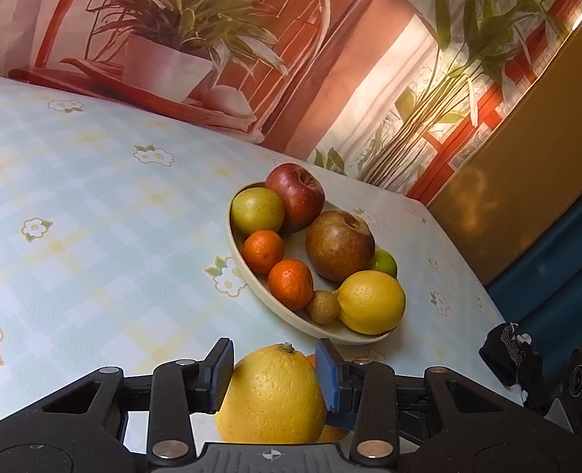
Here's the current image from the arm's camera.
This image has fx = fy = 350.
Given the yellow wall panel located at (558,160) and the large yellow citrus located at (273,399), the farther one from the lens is the yellow wall panel.
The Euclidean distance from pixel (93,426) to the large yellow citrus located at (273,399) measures 0.09 m.
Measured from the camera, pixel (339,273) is 0.31 m away.
